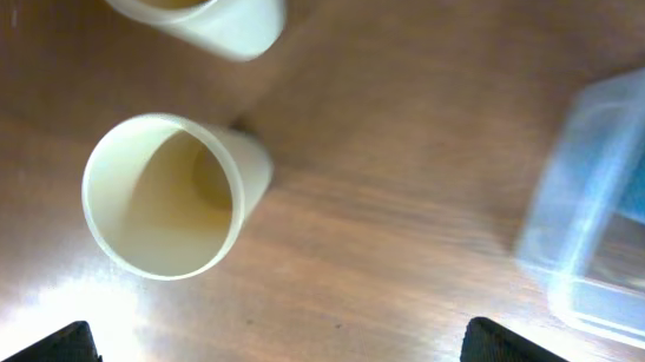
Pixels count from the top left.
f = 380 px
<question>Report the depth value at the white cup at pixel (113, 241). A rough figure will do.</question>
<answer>Maybe 230 mm.</answer>
